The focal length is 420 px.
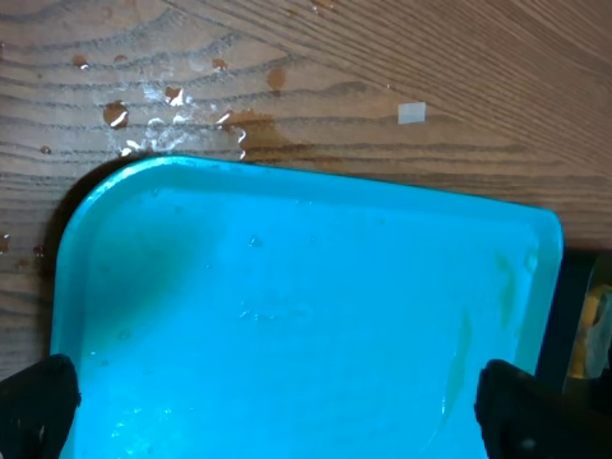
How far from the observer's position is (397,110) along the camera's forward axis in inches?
10.46

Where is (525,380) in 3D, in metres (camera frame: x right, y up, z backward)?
(0.043, -0.030, -0.083)

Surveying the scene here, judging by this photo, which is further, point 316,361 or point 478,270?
point 478,270

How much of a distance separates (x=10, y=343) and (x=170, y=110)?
12.1 cm

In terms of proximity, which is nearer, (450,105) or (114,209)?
(114,209)

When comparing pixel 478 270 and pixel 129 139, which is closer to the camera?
pixel 129 139

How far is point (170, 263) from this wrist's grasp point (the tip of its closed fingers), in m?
0.117

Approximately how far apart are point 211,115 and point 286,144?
0.148ft

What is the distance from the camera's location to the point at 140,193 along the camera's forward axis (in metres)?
0.180

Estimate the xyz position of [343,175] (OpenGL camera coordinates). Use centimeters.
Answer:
(2.2, 3.3, -25.1)

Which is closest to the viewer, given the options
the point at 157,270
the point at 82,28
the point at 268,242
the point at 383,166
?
the point at 82,28

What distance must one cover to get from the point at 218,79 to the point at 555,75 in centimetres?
30.9

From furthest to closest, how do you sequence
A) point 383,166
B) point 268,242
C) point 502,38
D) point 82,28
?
point 502,38 > point 383,166 > point 268,242 > point 82,28

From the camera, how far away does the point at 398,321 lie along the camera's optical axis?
0.299 meters

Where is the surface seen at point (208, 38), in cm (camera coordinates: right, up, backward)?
(-4.6, 8.9, -18.9)

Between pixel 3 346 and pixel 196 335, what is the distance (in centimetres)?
8.4

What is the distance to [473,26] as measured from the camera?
11.50 inches

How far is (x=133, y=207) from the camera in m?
0.179

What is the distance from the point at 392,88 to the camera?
0.853 feet

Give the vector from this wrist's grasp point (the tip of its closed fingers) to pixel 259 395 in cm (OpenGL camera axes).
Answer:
(-2.0, -6.3, -14.6)

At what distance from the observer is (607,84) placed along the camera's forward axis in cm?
41.9

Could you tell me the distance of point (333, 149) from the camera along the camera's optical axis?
24.3 centimetres

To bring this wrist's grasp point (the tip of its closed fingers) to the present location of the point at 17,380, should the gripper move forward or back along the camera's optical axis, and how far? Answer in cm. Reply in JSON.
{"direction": "back", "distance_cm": 2.1}

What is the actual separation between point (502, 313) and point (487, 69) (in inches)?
8.10

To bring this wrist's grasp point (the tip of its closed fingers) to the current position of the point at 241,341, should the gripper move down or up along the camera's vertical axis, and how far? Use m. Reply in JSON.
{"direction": "down", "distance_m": 0.028}

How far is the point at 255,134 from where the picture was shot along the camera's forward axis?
0.212m

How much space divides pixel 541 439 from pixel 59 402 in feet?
0.314
